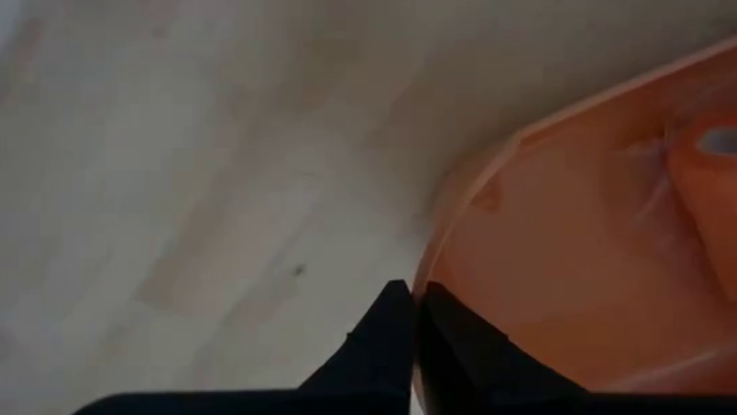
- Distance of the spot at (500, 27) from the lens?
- 7.0 in.
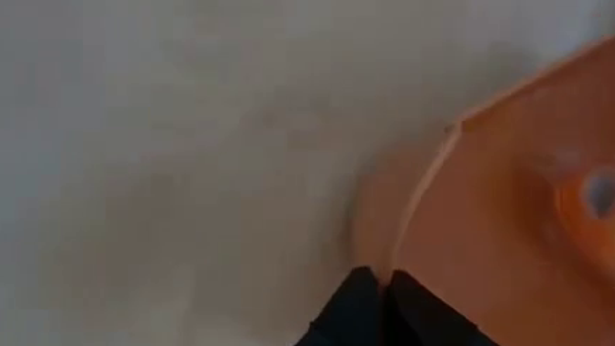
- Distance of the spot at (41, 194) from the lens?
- 6.7 in.
